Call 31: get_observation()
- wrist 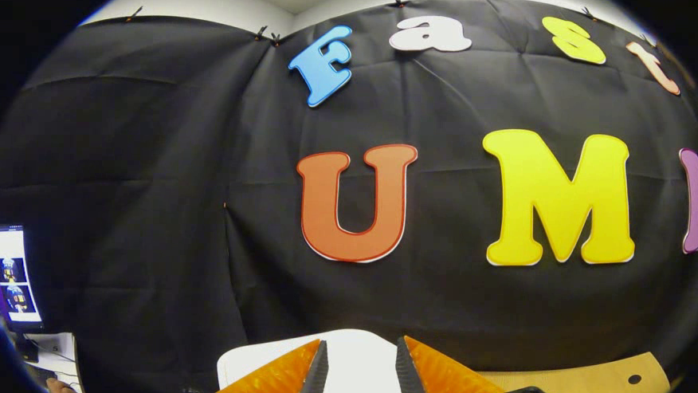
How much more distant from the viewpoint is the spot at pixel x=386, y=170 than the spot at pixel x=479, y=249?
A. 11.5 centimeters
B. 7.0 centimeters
A.

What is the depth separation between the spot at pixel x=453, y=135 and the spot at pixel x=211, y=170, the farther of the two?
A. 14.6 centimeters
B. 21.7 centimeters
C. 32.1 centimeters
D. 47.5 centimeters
B.

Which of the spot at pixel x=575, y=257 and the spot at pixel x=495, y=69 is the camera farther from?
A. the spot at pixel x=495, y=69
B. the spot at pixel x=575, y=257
A.

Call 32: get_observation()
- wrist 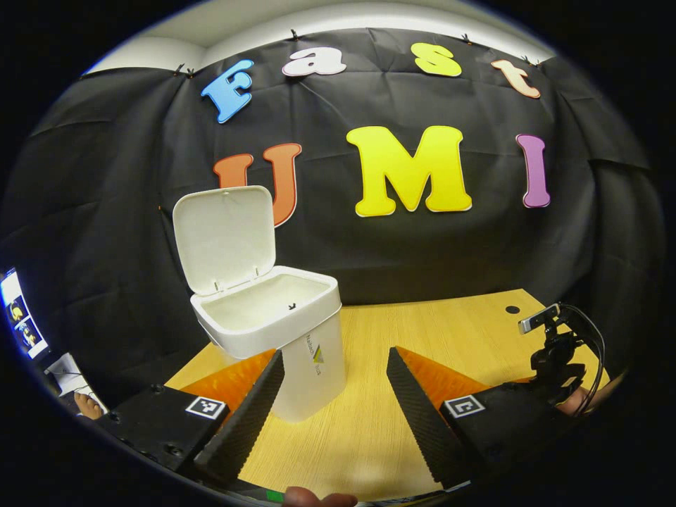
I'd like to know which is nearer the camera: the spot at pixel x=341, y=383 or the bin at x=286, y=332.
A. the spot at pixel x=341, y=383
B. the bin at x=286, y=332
B.

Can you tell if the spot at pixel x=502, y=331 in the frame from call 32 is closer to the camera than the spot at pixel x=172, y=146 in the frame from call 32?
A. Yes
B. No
A.

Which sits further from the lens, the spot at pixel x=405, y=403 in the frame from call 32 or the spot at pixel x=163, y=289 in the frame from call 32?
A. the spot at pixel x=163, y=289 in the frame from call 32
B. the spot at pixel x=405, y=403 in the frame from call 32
A.

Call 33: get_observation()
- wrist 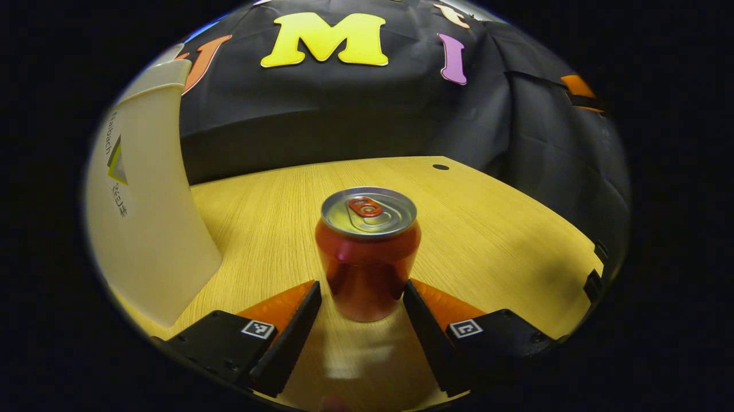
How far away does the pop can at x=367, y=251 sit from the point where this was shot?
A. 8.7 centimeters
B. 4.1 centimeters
A.

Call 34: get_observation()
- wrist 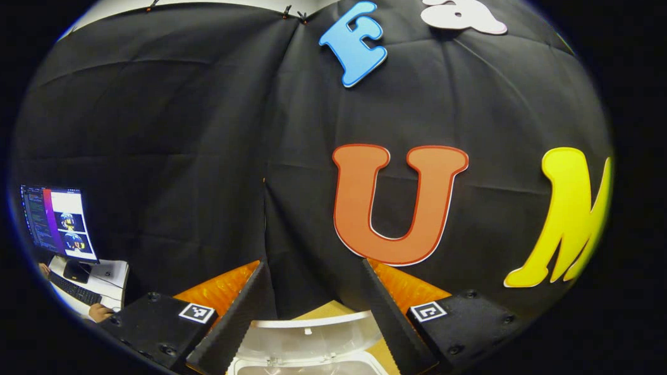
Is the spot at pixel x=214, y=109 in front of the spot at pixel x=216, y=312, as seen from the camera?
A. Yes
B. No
B.

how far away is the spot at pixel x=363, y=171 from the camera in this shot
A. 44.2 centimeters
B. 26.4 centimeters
A.

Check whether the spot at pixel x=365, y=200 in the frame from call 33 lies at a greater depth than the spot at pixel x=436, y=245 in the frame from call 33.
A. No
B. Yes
A.

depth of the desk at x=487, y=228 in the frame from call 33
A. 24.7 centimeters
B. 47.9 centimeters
A.

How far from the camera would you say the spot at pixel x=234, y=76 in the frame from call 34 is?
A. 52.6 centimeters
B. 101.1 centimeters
A.

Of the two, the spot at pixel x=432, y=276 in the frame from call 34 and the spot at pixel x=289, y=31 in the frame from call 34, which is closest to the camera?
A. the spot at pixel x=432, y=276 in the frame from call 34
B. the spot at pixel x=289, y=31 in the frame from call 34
A.

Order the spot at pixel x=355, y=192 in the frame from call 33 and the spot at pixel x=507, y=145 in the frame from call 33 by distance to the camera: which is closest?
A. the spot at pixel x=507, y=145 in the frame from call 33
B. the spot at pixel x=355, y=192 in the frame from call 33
B.

